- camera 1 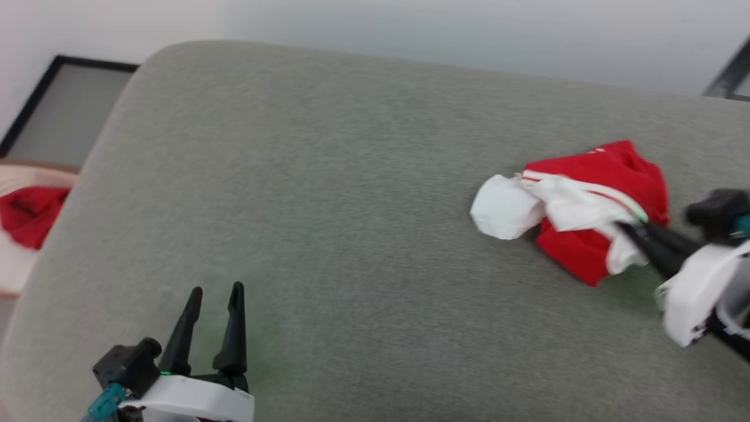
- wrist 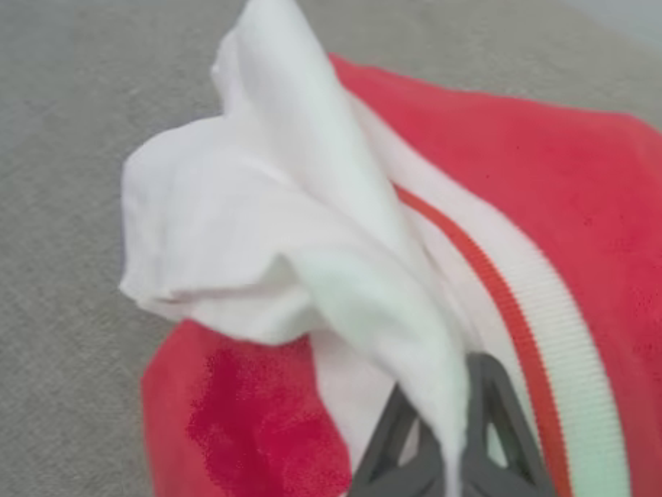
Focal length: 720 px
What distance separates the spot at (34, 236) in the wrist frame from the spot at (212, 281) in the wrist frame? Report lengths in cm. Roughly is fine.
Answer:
15
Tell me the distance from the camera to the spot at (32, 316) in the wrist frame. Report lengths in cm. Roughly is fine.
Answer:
23
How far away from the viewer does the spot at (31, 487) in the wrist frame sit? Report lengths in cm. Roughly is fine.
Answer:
20
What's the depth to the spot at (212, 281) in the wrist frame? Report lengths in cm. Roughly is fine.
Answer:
12
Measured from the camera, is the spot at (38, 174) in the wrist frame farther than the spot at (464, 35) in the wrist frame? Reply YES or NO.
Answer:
NO
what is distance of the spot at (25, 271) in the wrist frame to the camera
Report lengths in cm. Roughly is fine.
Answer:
24
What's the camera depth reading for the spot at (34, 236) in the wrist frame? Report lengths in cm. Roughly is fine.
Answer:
25
